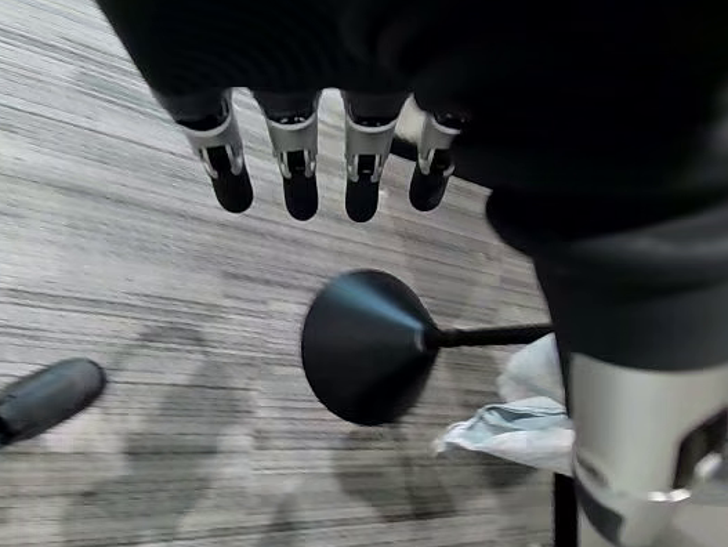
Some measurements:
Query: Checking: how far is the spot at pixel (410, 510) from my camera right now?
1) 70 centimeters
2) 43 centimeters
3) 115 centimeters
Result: 1
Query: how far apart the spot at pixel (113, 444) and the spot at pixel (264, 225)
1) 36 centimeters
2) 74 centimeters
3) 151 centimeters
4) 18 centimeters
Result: 1
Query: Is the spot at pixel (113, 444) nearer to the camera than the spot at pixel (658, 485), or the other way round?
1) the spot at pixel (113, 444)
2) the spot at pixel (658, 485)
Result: 2
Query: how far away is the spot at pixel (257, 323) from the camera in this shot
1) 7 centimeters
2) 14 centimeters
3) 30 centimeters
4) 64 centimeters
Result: 4
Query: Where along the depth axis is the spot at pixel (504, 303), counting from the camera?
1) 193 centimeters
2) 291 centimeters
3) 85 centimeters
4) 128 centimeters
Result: 3
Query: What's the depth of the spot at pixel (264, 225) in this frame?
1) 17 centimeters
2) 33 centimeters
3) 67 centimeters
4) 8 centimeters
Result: 3
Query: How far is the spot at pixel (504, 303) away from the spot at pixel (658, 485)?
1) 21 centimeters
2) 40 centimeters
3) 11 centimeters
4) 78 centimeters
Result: 4
